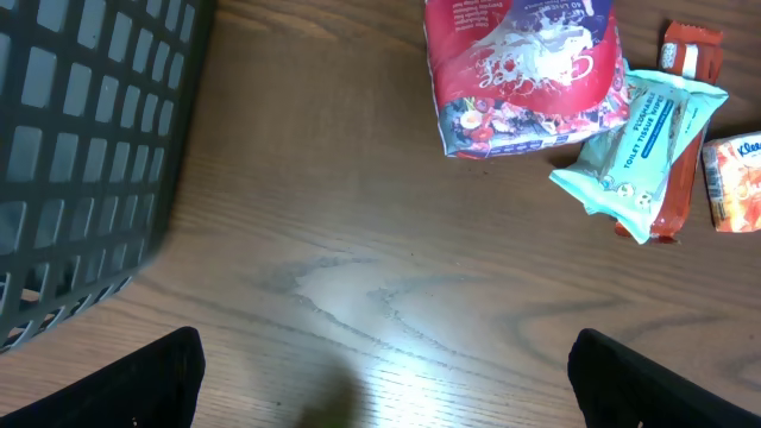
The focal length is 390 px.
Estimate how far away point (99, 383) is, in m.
0.067
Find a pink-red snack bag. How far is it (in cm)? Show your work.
Pixel: (527, 61)
Edge pixels: (434, 81), (621, 59)
Span in pixels = sqrt((621 - 434)^2 + (81 - 59)^2) = 188 px
Real span: about 13.2 cm
Depth = focal length * real span / span in pixels = 390 * 13.2 / 188 = 27.4 cm
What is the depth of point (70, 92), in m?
0.196
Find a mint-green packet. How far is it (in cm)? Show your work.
Pixel: (616, 177)
Edge pixels: (596, 212), (672, 75)
Span in pixels = sqrt((672 - 596)^2 + (212 - 75)^2) = 157 px
Real span: about 11.7 cm
Depth = focal length * real span / span in pixels = 390 * 11.7 / 157 = 29.1 cm
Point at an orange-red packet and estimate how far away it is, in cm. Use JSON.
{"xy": [691, 51], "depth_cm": 29.8}
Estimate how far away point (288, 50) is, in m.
0.334
